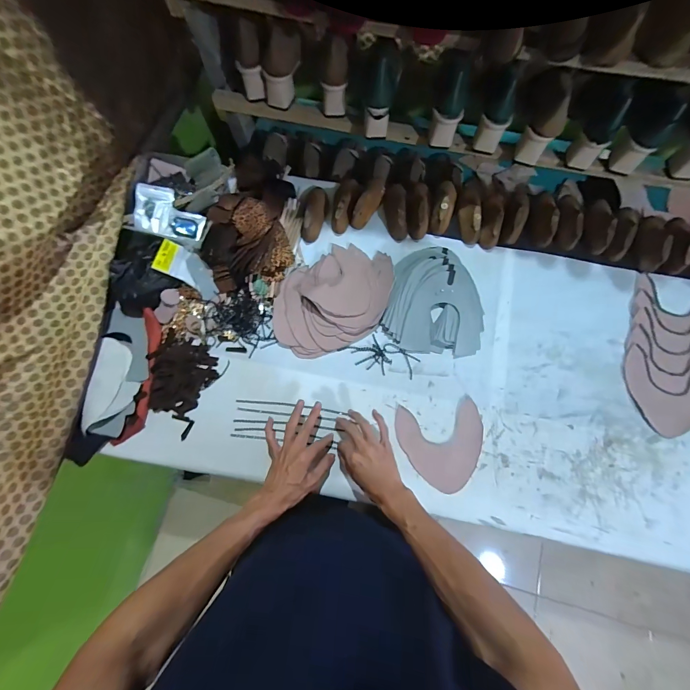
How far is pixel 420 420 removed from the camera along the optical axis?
0.652 m

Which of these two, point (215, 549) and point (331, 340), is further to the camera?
point (331, 340)

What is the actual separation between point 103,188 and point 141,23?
0.343 m

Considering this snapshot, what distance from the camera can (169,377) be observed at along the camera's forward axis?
2.152 feet

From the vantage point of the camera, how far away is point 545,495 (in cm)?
61.2

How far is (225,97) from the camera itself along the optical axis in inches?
28.79

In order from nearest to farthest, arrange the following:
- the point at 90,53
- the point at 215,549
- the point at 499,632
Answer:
1. the point at 499,632
2. the point at 215,549
3. the point at 90,53

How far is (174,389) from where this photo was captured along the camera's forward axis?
2.149 ft

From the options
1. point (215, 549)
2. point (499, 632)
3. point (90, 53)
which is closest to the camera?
point (499, 632)

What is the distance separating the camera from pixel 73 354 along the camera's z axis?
2.036 feet

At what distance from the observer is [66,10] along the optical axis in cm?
56.2

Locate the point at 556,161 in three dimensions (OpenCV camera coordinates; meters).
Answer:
(0.439, -0.382, 0.682)

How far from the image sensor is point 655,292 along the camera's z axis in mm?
716

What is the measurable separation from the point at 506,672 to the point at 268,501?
1.122 ft

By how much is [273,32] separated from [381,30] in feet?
0.727

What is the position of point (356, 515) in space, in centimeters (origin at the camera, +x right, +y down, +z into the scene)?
(1.9, 27.1, 52.2)

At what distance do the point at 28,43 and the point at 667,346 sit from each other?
4.159ft

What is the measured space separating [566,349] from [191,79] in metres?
1.154

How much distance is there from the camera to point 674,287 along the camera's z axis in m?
0.721

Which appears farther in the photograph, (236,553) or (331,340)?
(331,340)

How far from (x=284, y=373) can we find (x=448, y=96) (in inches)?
24.05

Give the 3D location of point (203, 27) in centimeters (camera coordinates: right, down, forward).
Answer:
(-28.5, -64.1, 66.3)

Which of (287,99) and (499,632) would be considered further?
(287,99)
